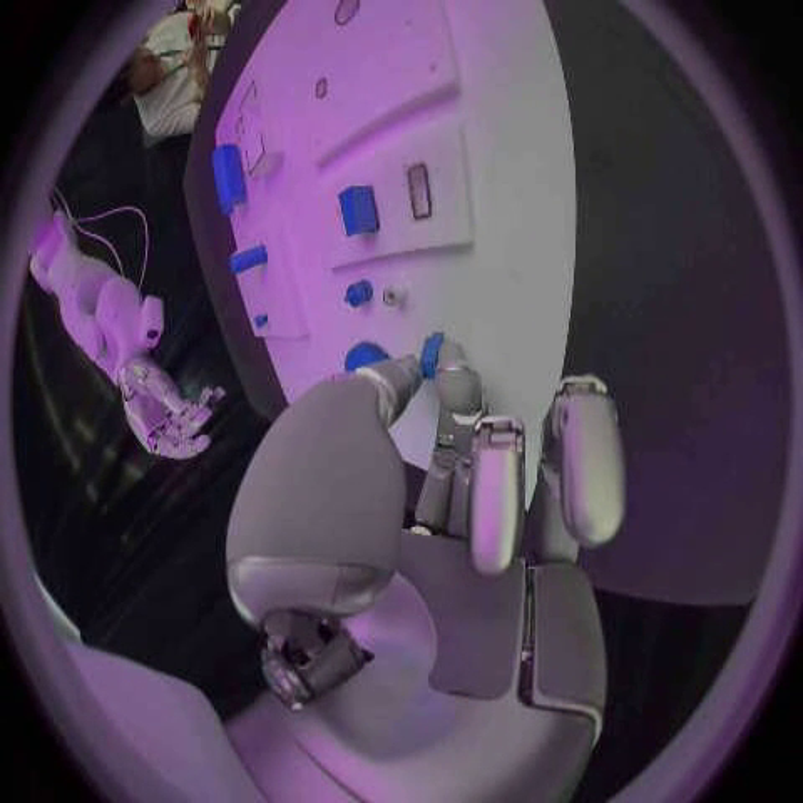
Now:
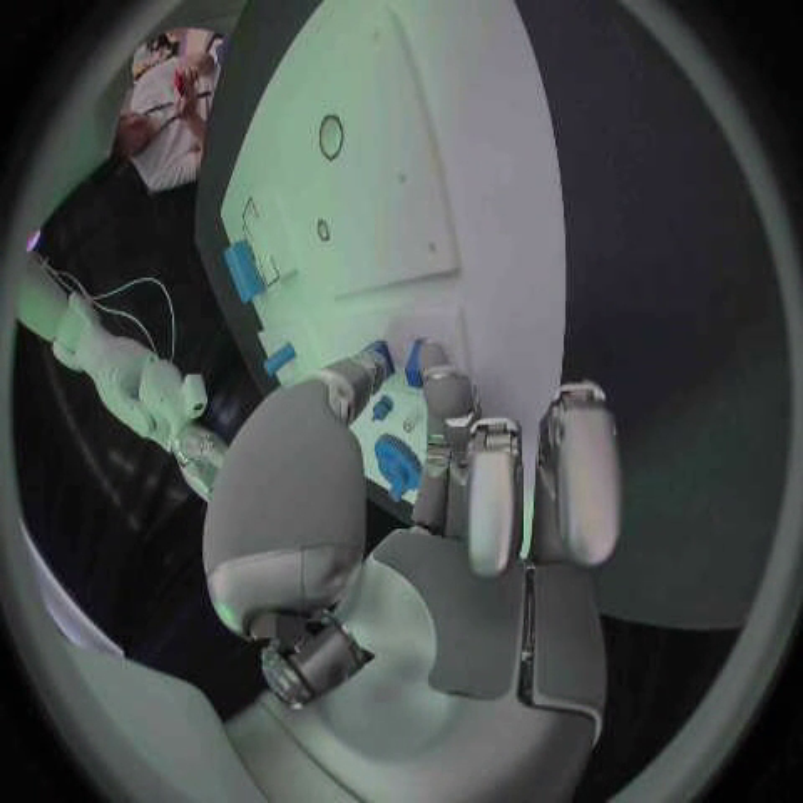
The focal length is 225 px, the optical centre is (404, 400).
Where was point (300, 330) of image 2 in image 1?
[275, 225]
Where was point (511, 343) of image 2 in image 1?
[519, 165]
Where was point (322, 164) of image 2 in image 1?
[333, 31]
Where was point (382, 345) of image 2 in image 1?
[367, 187]
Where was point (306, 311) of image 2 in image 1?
[286, 199]
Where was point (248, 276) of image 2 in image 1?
[231, 177]
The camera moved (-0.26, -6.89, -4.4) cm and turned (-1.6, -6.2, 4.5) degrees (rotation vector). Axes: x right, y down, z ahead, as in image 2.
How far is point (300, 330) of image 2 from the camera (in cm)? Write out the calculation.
Same point in image 1: (275, 225)
Lens distortion: too large to triangulate
Depth ≈ 22.8 cm
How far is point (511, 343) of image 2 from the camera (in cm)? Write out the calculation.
Same point in image 1: (519, 165)
Lens distortion: too large to triangulate
Depth ≈ 11.0 cm
